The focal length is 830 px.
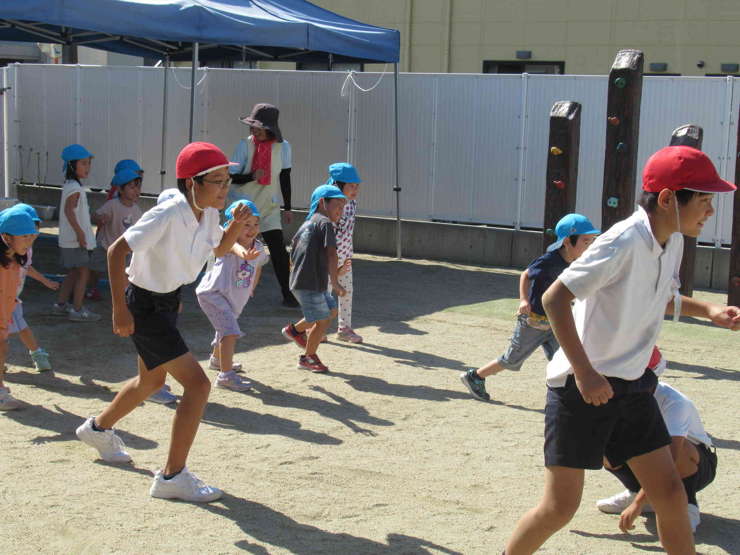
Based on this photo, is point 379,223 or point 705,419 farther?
point 379,223

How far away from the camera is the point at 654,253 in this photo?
9.09ft

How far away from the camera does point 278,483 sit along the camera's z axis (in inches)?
162

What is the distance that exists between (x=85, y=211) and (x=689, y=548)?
614 centimetres

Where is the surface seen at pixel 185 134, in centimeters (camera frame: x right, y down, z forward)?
(-307, -237, 1388)

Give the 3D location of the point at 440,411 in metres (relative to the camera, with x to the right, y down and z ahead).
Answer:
(0.46, 0.87, 5.39)

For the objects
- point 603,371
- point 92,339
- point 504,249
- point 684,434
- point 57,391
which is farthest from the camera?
point 504,249

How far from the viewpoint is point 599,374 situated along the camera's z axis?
275cm

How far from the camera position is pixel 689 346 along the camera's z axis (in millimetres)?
7449

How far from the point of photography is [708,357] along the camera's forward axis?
23.2ft

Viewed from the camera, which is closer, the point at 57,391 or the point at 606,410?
the point at 606,410

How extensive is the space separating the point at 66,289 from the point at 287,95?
629 centimetres

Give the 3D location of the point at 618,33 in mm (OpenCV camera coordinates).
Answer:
(4479, -4400, 15000)

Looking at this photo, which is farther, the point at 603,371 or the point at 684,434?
the point at 684,434

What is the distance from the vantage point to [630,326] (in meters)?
2.81

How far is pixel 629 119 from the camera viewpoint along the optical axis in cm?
794

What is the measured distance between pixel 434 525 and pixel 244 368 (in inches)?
113

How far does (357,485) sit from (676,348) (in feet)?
14.1

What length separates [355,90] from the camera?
1251cm

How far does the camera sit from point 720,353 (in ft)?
23.6

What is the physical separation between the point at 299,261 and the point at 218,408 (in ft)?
4.57

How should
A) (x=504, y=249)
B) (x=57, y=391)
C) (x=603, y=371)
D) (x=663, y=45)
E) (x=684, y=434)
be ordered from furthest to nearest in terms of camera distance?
1. (x=663, y=45)
2. (x=504, y=249)
3. (x=57, y=391)
4. (x=684, y=434)
5. (x=603, y=371)

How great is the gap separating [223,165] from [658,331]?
204 centimetres
